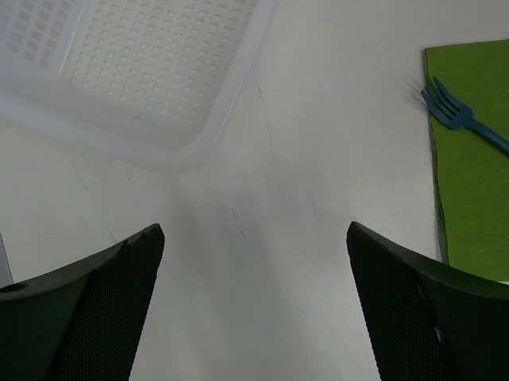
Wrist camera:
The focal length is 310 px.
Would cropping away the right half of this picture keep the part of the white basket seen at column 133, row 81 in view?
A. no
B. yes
B
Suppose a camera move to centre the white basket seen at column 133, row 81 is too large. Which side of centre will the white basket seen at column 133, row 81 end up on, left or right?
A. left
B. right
B
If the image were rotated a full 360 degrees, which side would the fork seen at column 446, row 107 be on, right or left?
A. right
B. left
A
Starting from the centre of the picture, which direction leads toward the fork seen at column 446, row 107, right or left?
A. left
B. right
B
